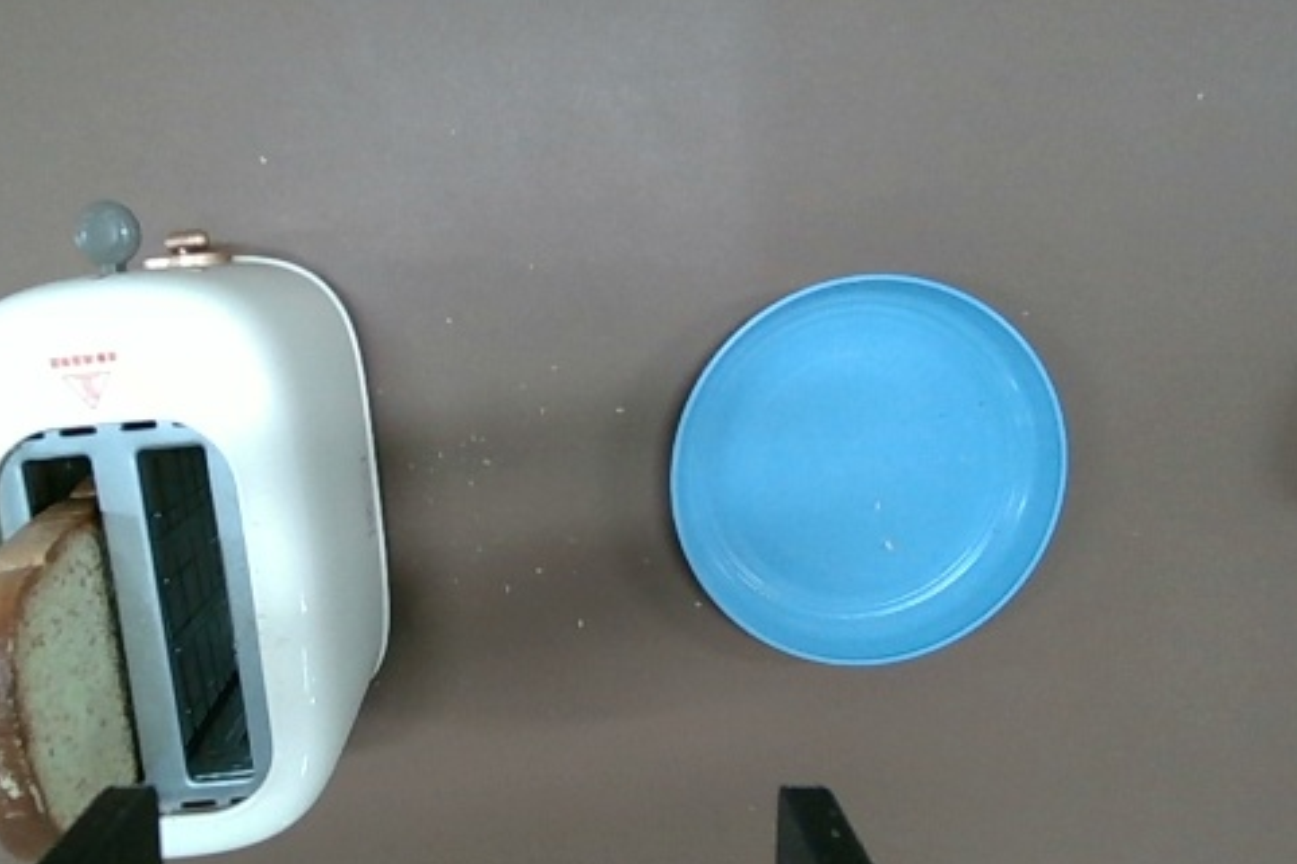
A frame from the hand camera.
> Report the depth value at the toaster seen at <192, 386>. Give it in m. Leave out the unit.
0.364
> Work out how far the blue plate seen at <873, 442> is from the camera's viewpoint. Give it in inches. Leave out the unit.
20.9
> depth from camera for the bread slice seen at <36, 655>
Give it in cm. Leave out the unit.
32.7
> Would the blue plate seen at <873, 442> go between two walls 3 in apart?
no
